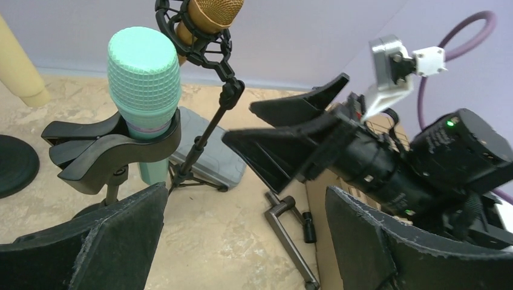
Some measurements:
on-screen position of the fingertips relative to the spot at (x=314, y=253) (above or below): above
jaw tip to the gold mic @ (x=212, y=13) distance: 0.193 metres
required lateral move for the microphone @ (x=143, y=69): left
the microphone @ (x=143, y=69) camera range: 0.139 metres
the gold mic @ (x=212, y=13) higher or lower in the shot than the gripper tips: higher
